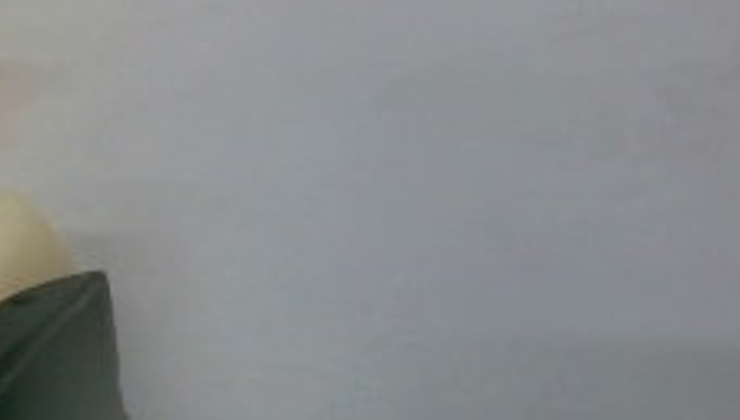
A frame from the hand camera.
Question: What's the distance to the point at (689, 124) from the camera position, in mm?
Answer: 213 mm

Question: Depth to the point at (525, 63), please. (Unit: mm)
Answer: 263 mm

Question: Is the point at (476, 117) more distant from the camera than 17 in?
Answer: nope

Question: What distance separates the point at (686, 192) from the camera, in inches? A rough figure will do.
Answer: 7 in

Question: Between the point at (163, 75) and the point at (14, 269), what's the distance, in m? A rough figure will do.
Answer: 0.17 m

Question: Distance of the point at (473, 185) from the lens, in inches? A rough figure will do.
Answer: 8 in

